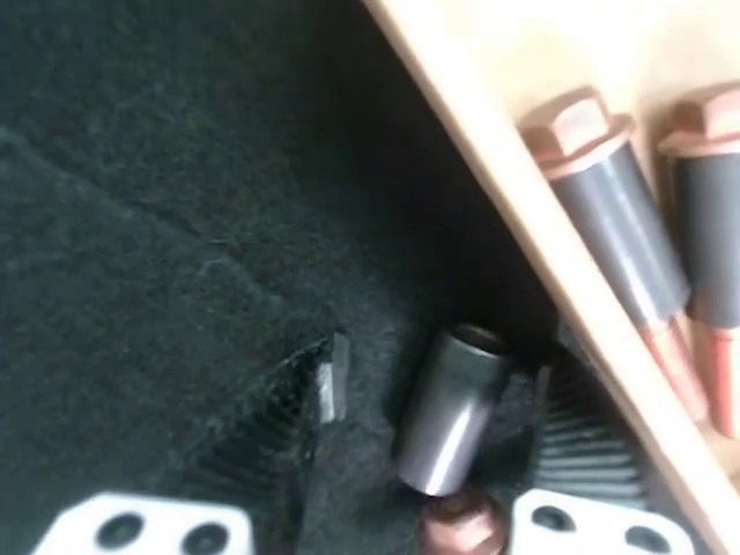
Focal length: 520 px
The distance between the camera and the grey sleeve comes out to 110 millimetres.
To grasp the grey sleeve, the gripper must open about 16 millimetres.
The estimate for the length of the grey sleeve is 37 millimetres.
